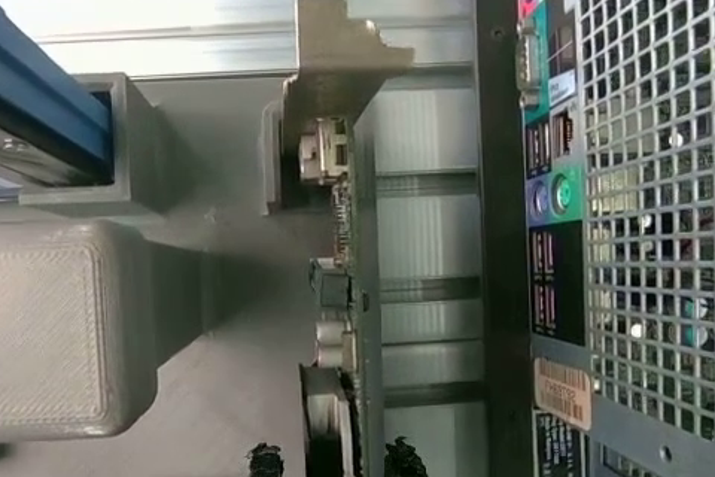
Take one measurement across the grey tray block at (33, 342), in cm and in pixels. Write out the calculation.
Actual size ≈ 2.8 cm
Edges: (26, 224), (40, 440)
Size in the image = sqrt((40 - 26)^2 + (440 - 224)^2) = 216 px
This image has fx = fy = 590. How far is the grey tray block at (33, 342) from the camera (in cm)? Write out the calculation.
Depth = focal length * actual size / size in the image = 590 * 2.8 / 216 = 7.6 cm
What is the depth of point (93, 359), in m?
0.073
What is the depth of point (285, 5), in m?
0.216
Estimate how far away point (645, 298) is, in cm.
13.9
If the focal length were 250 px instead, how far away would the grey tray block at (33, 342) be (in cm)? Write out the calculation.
Depth = focal length * actual size / size in the image = 250 * 2.8 / 216 = 3.2 cm
